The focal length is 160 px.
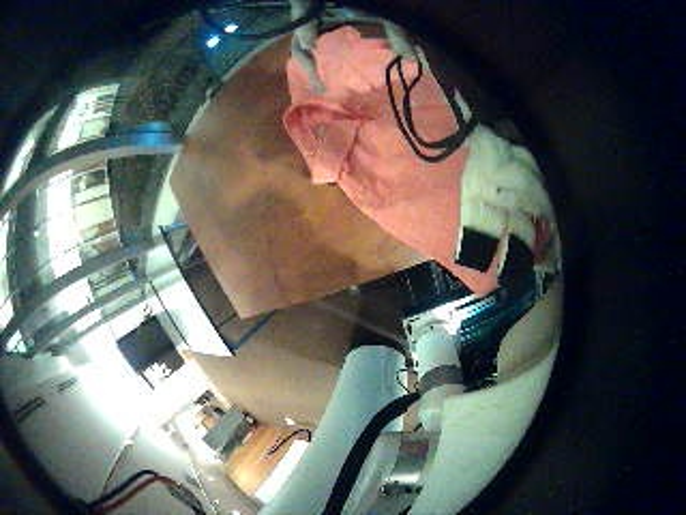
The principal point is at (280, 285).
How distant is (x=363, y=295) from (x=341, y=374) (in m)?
0.602

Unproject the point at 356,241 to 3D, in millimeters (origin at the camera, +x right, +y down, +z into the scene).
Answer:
(139, -79, 263)

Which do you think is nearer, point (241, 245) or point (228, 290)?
point (241, 245)

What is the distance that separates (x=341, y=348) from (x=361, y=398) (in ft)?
2.124

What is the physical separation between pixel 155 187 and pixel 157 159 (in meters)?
0.259

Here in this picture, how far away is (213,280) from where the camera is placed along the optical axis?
2.092 meters

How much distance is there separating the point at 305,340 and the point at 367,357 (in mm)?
683

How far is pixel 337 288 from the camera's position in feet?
1.056

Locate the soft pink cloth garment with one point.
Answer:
[376,134]

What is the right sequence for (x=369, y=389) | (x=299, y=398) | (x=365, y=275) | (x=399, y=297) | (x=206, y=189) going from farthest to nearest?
(x=299, y=398) > (x=399, y=297) > (x=369, y=389) > (x=206, y=189) > (x=365, y=275)

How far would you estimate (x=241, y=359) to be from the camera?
264.0 cm

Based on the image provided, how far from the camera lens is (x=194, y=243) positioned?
1.552 meters

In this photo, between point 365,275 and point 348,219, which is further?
point 365,275

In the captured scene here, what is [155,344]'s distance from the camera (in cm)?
341.1

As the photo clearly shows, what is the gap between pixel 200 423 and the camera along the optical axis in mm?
5054

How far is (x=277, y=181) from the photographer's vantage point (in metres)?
0.288

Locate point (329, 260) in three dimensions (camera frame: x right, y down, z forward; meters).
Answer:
(0.099, -0.049, 0.307)

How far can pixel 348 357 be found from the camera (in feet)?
3.765
